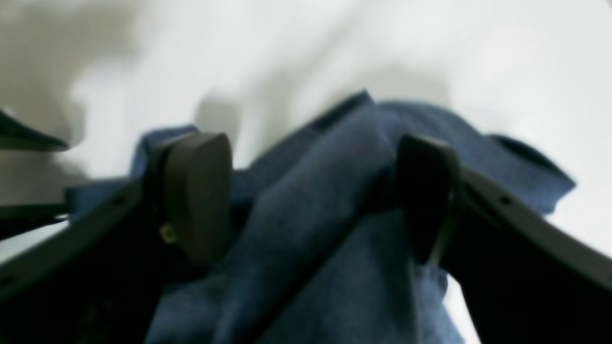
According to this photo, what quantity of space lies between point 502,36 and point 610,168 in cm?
14.2

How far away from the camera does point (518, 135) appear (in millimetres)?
233

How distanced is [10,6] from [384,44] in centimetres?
23.0

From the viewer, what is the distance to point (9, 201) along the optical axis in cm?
17.5

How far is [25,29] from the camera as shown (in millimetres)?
180

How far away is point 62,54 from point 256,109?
0.381 ft

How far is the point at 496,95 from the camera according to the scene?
232 mm

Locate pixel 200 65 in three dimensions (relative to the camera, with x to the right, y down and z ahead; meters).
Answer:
(-0.066, -0.067, 0.196)

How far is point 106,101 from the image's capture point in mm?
186

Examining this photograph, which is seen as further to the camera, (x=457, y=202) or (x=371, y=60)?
(x=371, y=60)

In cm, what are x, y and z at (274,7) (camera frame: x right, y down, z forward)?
(-2.0, -11.0, 20.6)

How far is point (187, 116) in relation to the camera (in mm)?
194

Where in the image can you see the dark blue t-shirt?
(311,240)

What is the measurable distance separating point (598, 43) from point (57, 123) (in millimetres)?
404

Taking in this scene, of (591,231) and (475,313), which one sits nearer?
(475,313)

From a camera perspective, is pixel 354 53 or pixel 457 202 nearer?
pixel 457 202

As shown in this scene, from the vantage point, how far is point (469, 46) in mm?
230

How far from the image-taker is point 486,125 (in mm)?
229
